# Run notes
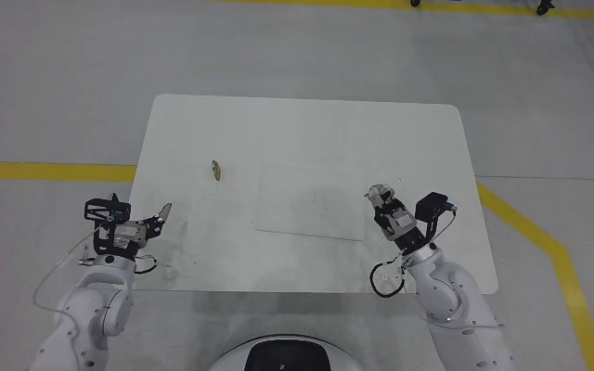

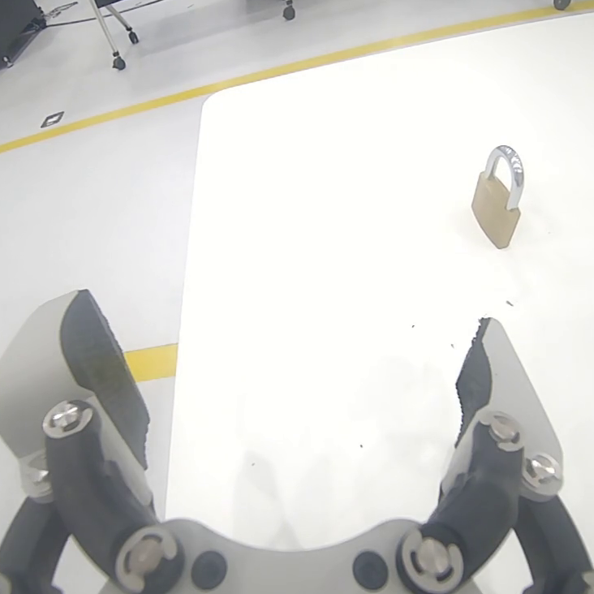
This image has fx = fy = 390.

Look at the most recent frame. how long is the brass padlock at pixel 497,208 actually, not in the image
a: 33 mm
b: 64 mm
b: 64 mm
